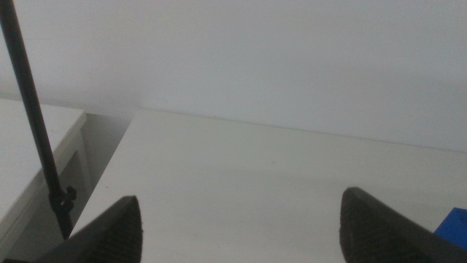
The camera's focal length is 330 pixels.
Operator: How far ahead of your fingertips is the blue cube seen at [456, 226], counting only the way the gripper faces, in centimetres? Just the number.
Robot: 21.5
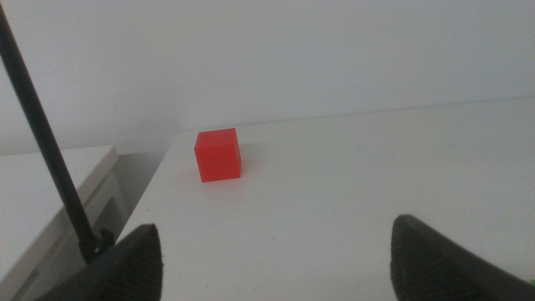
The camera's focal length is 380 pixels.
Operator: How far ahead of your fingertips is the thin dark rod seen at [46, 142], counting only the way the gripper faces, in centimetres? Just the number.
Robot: 31.4
